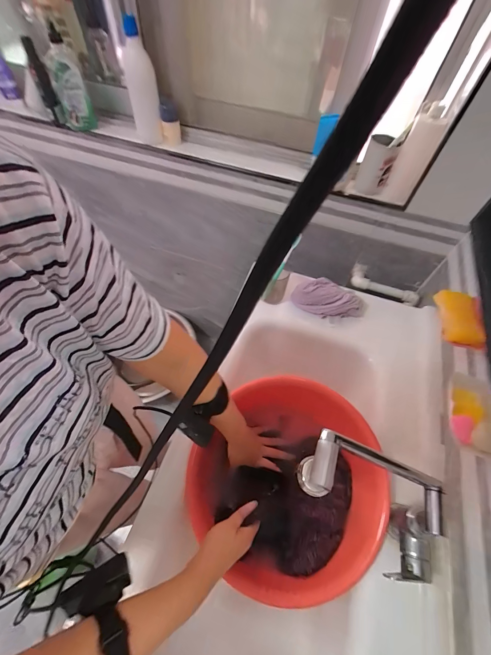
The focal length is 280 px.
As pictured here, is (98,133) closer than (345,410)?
No

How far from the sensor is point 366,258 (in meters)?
0.968

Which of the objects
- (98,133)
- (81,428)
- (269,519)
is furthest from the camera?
(98,133)

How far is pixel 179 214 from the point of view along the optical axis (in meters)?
1.055

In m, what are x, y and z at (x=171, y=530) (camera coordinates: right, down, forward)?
(-0.128, 0.351, 0.487)

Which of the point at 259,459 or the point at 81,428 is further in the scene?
the point at 259,459

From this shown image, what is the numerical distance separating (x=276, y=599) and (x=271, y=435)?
0.867 feet

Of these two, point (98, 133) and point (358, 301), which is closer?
point (358, 301)

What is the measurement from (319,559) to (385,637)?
23.7 centimetres

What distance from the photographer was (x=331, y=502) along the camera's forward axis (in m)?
0.551

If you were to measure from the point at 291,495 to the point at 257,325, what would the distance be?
392 millimetres

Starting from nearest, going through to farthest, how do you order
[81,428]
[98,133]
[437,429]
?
[81,428] < [437,429] < [98,133]

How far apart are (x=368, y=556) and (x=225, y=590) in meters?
0.326

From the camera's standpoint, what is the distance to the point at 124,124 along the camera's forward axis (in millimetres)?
919

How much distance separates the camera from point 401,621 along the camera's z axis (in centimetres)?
55.6

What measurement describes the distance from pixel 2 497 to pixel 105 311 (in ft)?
0.536

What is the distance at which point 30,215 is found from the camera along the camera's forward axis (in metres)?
0.195

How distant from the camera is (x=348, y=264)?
39.81 inches

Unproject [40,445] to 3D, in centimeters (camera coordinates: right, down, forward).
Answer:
(-17.1, 9.9, 23.5)

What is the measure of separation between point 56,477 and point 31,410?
82mm

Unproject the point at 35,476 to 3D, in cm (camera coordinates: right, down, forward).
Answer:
(-17.5, 12.5, 23.5)

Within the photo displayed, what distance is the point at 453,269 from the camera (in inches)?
34.57

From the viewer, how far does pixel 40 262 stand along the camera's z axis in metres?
0.209
